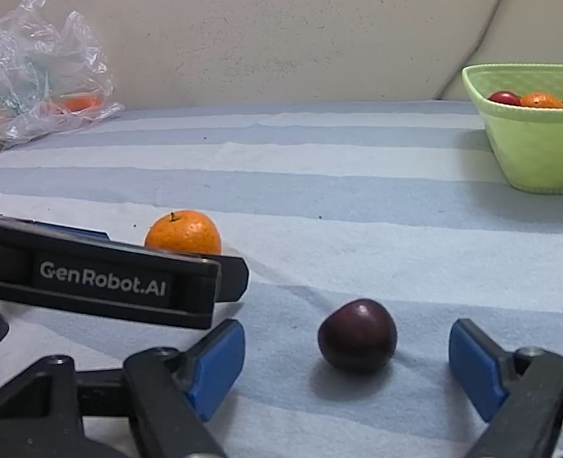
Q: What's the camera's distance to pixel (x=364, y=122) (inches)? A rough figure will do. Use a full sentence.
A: In this image, the depth of pixel (x=364, y=122) is roughly 17 inches.
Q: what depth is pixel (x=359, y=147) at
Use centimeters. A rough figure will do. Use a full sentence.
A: Pixel (x=359, y=147) has a depth from the camera of 36 centimeters.
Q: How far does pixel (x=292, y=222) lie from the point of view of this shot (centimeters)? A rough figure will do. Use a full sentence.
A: The camera sees pixel (x=292, y=222) at a depth of 27 centimeters.
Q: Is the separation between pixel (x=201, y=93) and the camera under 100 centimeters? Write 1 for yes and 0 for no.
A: 1
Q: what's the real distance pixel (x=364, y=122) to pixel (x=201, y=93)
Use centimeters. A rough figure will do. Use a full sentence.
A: A string stretched from pixel (x=364, y=122) to pixel (x=201, y=93) would measure 28 centimeters.
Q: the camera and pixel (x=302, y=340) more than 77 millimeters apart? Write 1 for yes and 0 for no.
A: 1
